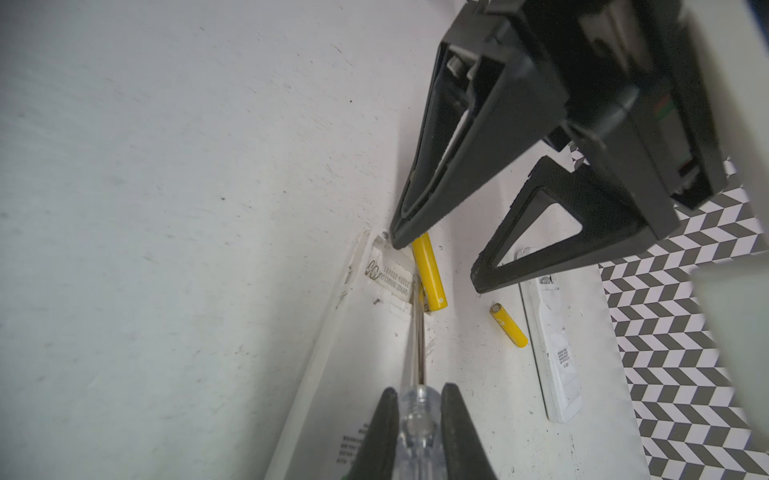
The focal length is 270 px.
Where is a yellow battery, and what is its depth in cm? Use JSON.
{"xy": [498, 311], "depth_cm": 20.5}
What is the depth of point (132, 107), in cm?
9.0
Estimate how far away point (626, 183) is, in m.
0.08
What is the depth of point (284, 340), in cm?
10.2
